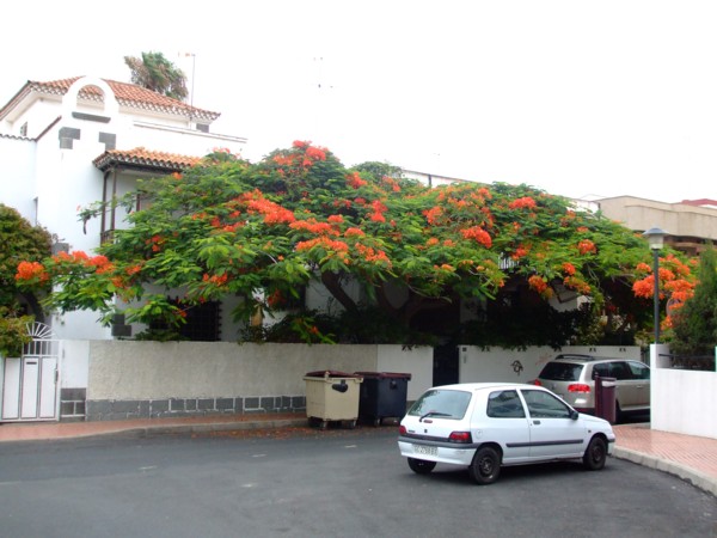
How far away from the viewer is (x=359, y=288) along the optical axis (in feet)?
76.9

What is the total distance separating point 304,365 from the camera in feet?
63.7

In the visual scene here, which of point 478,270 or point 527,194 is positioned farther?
point 527,194

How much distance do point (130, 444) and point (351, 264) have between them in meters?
5.63

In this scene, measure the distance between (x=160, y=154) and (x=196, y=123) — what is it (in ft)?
40.1

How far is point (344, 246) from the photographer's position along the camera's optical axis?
15.6m

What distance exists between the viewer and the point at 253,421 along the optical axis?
56.4ft

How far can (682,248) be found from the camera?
1416 inches

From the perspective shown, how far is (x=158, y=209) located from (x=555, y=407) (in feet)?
35.0

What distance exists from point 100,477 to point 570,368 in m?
11.5

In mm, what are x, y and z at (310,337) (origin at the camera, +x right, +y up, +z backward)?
(-1233, -1750, -19484)

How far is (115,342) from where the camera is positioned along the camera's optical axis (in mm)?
16984

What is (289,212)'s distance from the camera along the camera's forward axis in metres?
17.1

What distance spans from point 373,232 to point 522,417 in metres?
7.87

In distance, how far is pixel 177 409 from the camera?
17531 millimetres

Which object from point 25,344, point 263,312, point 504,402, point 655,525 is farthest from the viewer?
point 263,312

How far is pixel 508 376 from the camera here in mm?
23031

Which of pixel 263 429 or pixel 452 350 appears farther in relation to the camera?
pixel 452 350

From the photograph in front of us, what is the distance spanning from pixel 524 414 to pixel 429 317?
14.7 metres

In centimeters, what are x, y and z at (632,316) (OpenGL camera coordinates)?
(860, -148, -2400)

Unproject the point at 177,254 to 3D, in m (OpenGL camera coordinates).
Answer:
(-3.95, 0.33, -16.67)

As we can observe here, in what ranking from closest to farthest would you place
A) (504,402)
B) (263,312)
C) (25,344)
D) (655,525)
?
(655,525)
(504,402)
(25,344)
(263,312)

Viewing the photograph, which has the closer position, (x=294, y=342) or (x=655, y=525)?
(x=655, y=525)
